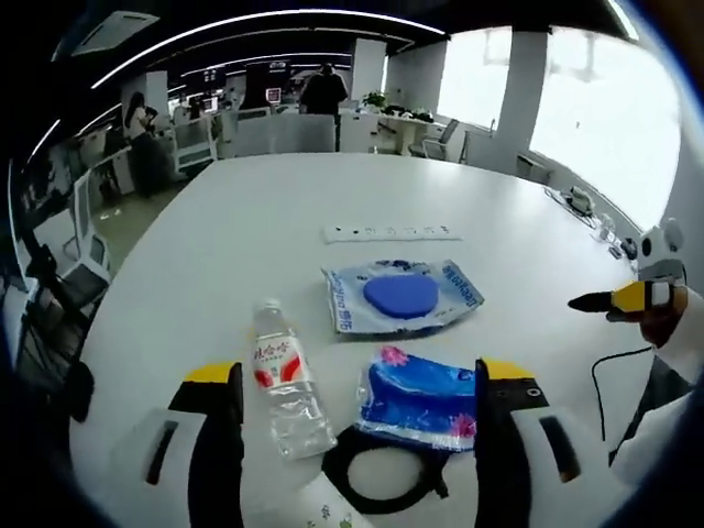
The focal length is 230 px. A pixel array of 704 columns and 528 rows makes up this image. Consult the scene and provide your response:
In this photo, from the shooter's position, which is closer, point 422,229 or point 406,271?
point 406,271

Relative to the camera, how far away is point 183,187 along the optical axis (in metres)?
2.28

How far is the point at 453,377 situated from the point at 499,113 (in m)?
3.35

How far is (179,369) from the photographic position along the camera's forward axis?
0.19 metres

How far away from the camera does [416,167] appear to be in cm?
80.8

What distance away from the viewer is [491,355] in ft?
0.84

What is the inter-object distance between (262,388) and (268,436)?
0.206ft

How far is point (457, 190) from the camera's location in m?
0.68

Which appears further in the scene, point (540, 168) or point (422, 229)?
point (540, 168)

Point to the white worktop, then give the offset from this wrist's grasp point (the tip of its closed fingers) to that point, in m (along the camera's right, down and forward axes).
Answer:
(275, 209), offset (-0.180, -0.165, 0.356)

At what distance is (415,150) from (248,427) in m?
3.09

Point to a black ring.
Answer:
[380, 474]

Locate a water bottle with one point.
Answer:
(288, 380)

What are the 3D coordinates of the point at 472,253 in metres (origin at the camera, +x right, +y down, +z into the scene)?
(0.225, -0.016, 0.423)

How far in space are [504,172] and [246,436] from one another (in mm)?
1692

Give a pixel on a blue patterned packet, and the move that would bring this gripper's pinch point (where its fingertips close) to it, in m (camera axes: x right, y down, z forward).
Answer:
(420,398), offset (0.060, 0.077, 0.060)

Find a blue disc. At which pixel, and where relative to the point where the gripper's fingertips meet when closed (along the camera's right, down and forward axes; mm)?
(402, 295), offset (61, -5, 185)

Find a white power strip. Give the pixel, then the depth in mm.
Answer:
(392, 232), 446 mm

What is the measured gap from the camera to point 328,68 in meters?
1.82

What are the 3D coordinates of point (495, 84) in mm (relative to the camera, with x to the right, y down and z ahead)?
(1921, -2493, 2111)

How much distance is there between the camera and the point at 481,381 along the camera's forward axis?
85 mm

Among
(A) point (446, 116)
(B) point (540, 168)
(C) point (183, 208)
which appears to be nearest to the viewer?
(C) point (183, 208)

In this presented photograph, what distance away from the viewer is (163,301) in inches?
10.23
